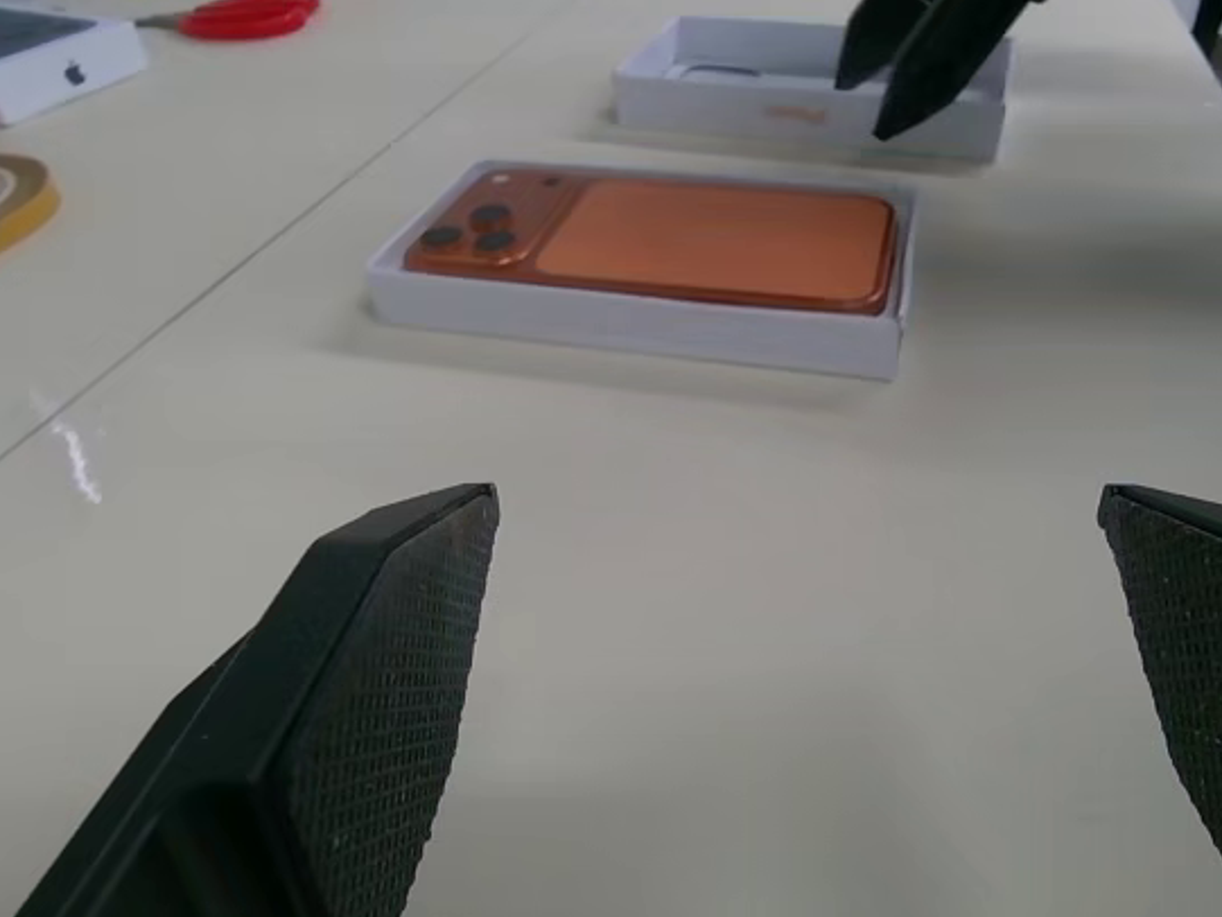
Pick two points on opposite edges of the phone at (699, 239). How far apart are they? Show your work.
Real size ≈ 15.5 cm
Edge pixels: (438, 217), (895, 257)
Size in the image = √((895 − 438)² + (257 − 217)²) = 459 px
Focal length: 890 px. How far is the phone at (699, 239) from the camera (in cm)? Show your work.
Distance = focal length × real size ÷ size in the image = 890 × 15.5 ÷ 459 = 30.1 cm
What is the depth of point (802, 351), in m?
0.264
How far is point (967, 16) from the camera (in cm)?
30.9
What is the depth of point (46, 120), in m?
0.451
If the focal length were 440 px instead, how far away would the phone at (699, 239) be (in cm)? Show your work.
Distance = focal length × real size ÷ size in the image = 440 × 15.5 ÷ 459 = 14.9 cm
